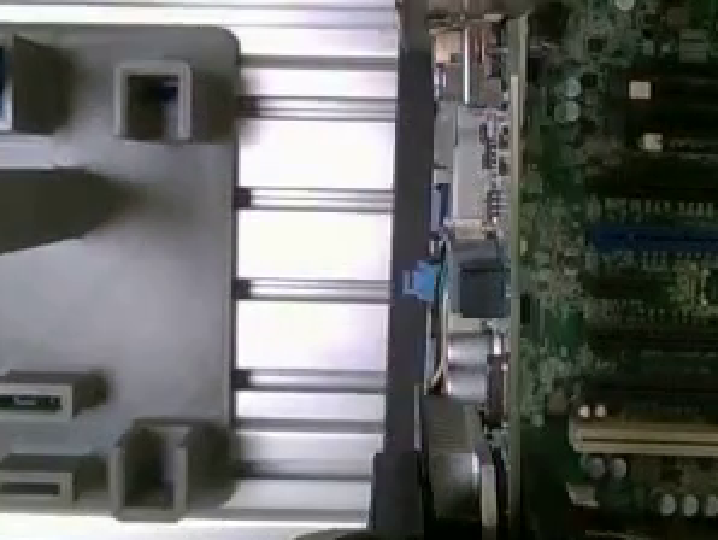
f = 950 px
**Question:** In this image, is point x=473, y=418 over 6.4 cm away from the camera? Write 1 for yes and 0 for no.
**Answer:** 1

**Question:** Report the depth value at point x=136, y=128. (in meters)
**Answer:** 0.372

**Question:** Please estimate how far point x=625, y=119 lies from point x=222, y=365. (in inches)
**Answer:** 7.8

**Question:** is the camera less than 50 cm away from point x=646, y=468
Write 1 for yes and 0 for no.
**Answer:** 1

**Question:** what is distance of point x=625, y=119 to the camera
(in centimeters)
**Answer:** 37.8

